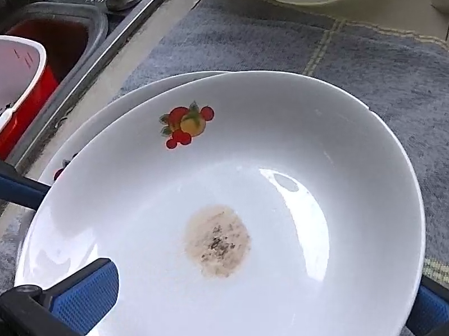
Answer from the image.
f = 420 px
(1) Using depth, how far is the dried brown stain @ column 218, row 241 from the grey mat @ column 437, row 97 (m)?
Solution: approx. 0.15 meters
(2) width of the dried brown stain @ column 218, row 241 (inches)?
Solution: approx. 1 inch
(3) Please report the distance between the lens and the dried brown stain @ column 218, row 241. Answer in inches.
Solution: approx. 7 inches
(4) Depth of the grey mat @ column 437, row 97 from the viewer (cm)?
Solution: approx. 23 centimeters
